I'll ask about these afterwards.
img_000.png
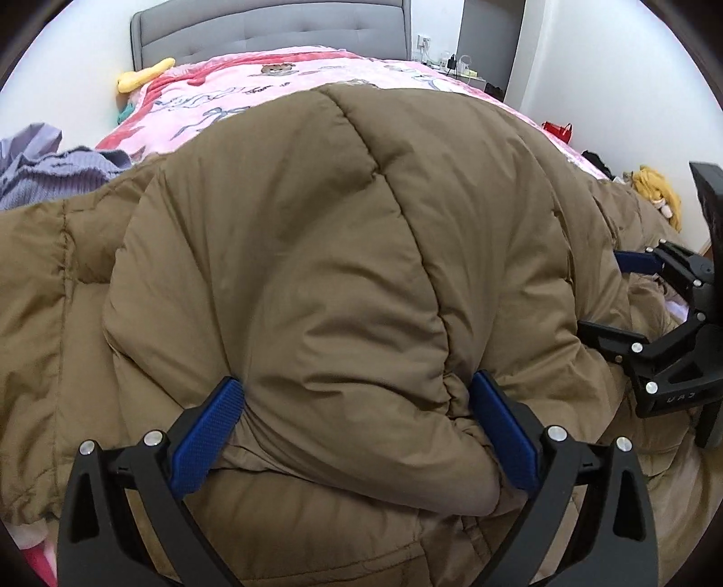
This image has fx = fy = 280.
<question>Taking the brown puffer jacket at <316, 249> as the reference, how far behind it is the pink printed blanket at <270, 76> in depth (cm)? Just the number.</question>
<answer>55.3</answer>
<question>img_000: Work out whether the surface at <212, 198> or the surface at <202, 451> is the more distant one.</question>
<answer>surface at <212, 198></answer>
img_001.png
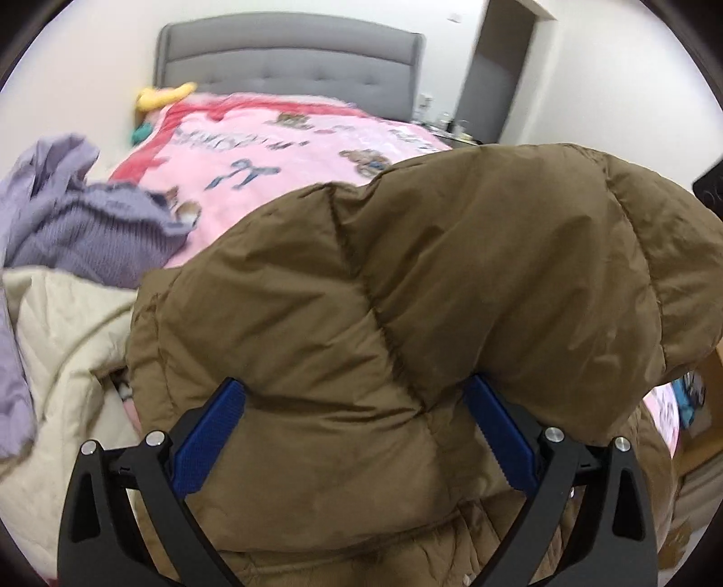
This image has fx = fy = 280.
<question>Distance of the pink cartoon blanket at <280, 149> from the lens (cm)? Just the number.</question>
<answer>63.3</answer>
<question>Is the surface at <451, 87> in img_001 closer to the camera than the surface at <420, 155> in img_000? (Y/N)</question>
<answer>N</answer>
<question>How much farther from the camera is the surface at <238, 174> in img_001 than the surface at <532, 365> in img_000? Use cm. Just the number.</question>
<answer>40.4</answer>
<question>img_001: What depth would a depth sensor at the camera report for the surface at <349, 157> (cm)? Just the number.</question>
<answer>65.8</answer>
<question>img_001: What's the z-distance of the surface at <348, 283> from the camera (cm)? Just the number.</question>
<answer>10.9</answer>
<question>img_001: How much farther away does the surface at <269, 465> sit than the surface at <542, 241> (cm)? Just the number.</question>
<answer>2.1</answer>
